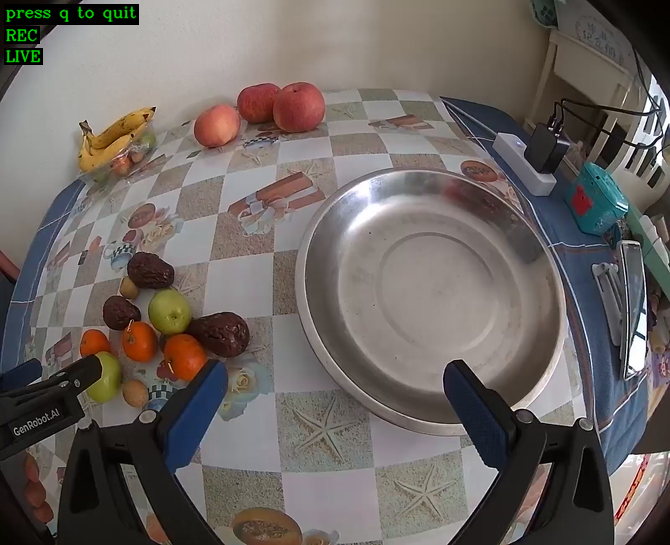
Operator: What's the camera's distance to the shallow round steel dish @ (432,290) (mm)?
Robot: 206 millimeters
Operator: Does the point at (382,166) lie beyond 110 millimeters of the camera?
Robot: Yep
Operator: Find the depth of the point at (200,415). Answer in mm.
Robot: 77 millimeters
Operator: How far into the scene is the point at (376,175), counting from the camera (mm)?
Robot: 222 millimeters
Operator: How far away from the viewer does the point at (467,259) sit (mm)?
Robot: 217 millimeters
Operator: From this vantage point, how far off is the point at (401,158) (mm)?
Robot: 270 millimeters
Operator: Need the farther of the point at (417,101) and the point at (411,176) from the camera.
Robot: The point at (417,101)
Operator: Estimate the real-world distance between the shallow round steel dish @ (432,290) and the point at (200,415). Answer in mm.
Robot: 190 millimeters
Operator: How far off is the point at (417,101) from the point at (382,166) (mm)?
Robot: 232 millimeters
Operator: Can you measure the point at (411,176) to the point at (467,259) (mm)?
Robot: 97 millimeters
